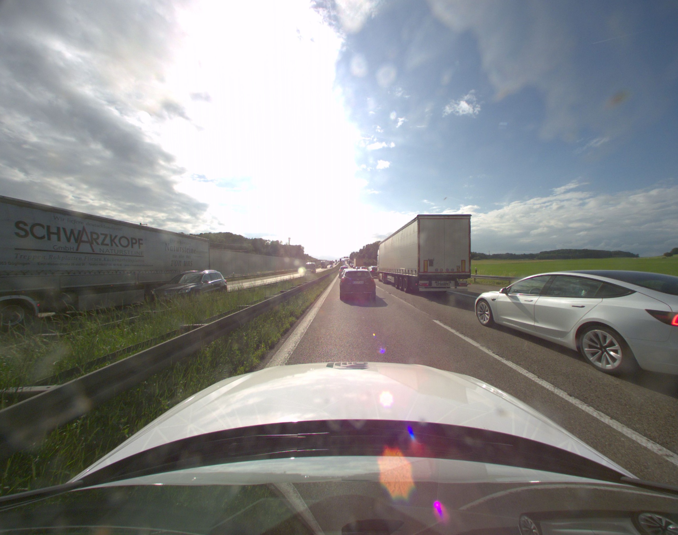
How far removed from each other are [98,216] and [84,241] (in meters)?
1.21

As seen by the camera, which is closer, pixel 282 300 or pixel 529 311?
pixel 529 311

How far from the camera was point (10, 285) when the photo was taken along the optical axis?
7.73 m

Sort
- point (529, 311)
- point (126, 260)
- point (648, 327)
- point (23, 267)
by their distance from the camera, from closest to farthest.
1. point (648, 327)
2. point (529, 311)
3. point (23, 267)
4. point (126, 260)

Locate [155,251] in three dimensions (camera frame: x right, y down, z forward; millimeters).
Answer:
(-10171, -772, 13681)

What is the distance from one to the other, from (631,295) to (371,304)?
752cm

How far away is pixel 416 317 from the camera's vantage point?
7592mm

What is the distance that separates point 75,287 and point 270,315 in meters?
8.77

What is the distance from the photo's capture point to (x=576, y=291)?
4275 millimetres

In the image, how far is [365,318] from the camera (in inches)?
295

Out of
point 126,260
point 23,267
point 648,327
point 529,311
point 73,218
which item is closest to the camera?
point 648,327

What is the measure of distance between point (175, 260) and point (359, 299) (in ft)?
37.3

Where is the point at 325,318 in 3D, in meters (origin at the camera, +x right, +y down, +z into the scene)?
(-0.54, 1.56, 7.61)

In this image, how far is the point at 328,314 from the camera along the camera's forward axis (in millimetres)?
8427

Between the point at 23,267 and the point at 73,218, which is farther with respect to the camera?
the point at 73,218

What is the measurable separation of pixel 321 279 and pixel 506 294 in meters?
17.6

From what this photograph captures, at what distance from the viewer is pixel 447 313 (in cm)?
812

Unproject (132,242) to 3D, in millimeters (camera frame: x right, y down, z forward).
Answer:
(-10096, -1131, 12111)

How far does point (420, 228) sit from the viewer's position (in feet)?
40.5

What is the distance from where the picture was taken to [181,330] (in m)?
3.60

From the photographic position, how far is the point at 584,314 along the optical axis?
385 cm

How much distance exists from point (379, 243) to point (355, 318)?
733 inches

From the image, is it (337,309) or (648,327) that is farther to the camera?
(337,309)
